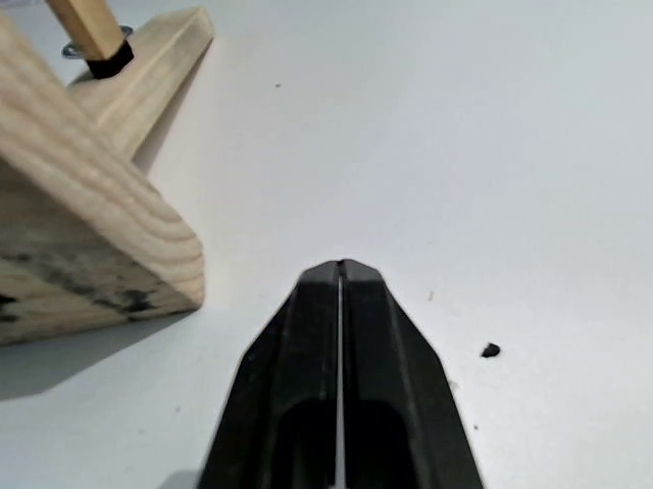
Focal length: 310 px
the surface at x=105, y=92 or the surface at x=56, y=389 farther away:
the surface at x=105, y=92
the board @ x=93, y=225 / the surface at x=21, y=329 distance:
6.1 centimeters
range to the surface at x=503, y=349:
8.8 centimeters
